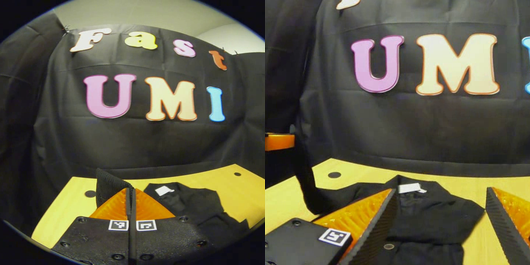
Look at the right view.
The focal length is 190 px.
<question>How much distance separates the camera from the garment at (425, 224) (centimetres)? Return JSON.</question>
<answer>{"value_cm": 39.5}</answer>
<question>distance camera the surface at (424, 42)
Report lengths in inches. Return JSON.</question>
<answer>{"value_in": 29.8}</answer>
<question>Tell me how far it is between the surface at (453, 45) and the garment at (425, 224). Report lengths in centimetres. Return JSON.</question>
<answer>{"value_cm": 76.9}</answer>
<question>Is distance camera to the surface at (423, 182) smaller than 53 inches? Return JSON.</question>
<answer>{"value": true}</answer>
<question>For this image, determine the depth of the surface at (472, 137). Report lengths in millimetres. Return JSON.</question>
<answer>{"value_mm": 786}</answer>
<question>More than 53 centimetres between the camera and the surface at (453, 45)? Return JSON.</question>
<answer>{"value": true}</answer>
